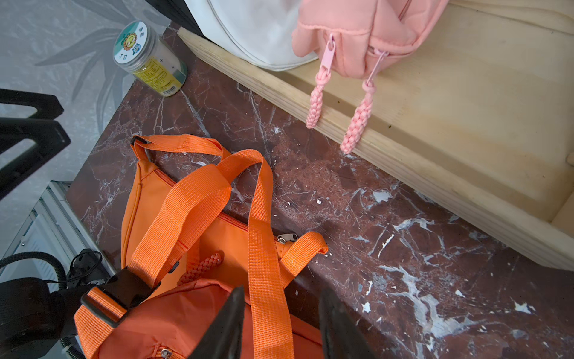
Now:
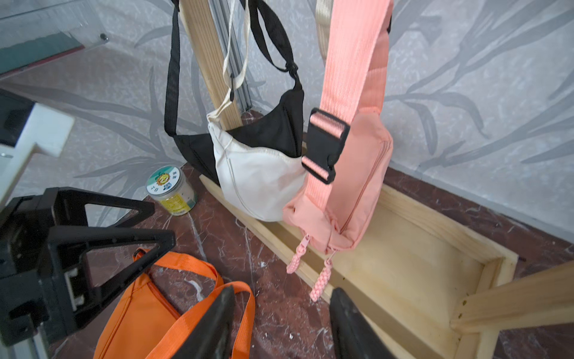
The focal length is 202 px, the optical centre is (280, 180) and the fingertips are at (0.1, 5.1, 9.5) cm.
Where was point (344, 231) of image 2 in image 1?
[400, 19]
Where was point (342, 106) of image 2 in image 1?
out of view
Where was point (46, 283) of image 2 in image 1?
out of view
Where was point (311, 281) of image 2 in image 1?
[342, 130]
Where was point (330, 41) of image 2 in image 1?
out of view
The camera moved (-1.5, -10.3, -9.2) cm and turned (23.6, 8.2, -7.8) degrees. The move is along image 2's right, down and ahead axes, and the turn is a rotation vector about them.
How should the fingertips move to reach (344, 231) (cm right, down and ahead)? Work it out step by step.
Match in image 1: (400, 19)
Lens distortion: small, but non-square pixels can throw off triangulation
Depth by eye ~ 31.2 cm
Right of the camera ~ 9.9 cm
Down from the camera ~ 7.3 cm
Offset = (right, down, depth) - fingertips = (9.9, 7.3, 31.2) - (0.1, 5.1, 9.5) = (9.8, 2.2, 21.7) cm
Between the fingers? no
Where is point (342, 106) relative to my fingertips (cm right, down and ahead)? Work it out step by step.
Match in image 1: out of view, so can't triangulate
Depth by eye ~ 17.9 cm
Right of the camera ~ 5.5 cm
Down from the camera ~ -6.2 cm
Offset = (right, down, depth) - fingertips = (5.5, -6.2, 17.9) - (0.1, 5.1, 9.5) = (5.4, -11.3, 8.4) cm
Between the fingers? no
